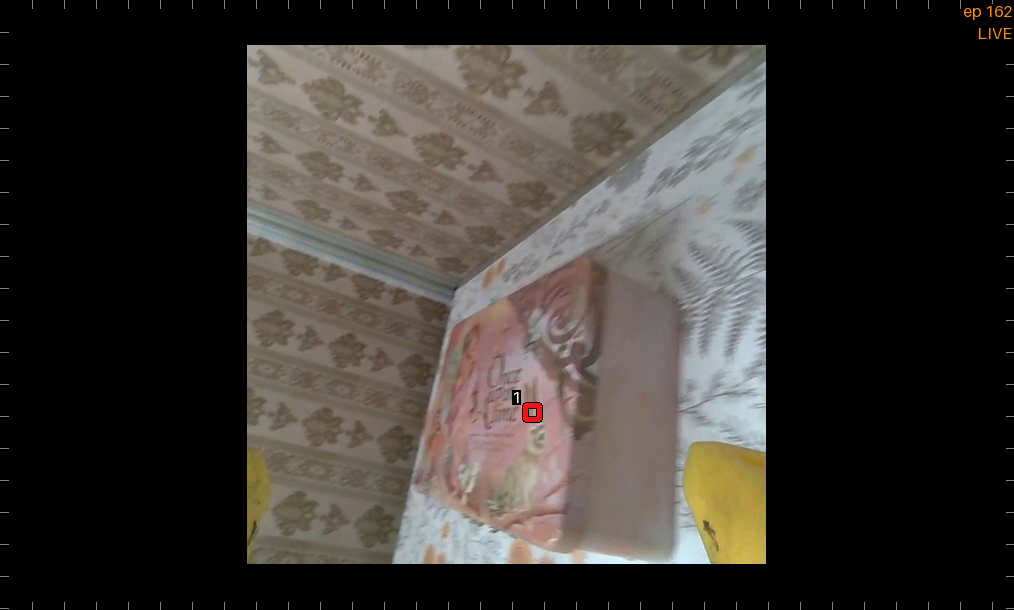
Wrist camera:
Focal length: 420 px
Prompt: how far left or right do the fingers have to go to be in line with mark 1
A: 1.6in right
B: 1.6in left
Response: A

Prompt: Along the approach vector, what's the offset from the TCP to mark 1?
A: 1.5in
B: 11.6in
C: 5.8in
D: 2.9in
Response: C

